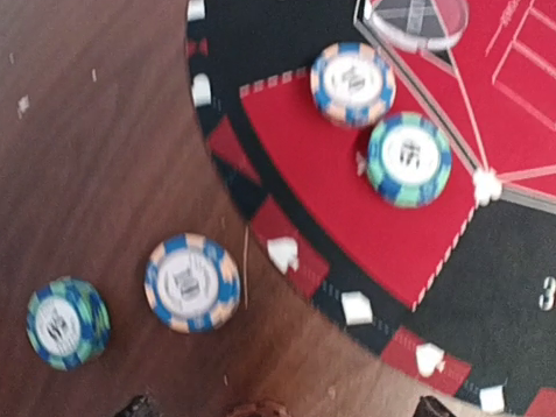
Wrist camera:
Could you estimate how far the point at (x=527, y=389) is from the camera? 15.3cm
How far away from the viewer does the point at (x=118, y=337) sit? 17.8cm
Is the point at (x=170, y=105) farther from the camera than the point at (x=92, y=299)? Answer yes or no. yes
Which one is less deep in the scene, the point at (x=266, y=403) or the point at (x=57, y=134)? the point at (x=266, y=403)
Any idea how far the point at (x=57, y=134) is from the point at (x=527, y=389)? 29.1cm
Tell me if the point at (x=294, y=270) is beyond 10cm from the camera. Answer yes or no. yes
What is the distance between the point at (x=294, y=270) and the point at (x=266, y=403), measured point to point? 6.3cm
